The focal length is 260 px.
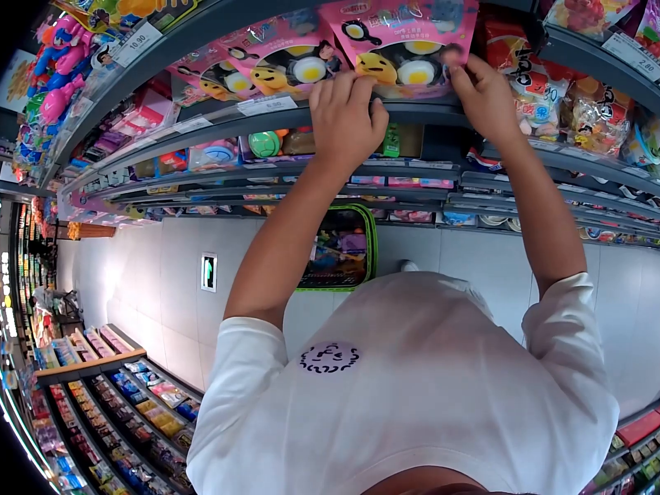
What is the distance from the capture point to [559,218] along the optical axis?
210 mm

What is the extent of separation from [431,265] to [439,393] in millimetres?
1203

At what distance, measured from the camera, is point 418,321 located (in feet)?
0.979

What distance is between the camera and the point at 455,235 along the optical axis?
4.015ft

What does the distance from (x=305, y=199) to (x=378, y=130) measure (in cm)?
12.9

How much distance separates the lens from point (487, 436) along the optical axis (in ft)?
0.429

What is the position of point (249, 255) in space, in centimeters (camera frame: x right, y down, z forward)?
(-10.8, 1.0, 33.0)

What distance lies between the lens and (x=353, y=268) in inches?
51.37

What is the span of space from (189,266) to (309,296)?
1.281m

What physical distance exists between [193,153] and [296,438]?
2.736 feet

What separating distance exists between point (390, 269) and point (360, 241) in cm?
24.9

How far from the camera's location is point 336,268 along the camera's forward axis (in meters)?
1.323

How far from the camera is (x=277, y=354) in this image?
0.288 meters

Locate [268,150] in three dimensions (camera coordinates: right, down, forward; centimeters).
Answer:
(-16.1, -24.5, 60.1)

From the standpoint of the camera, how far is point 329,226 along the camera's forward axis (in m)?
1.433

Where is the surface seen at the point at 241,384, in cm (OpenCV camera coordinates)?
(-9.9, 14.7, 23.5)

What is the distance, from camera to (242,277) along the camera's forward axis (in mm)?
323
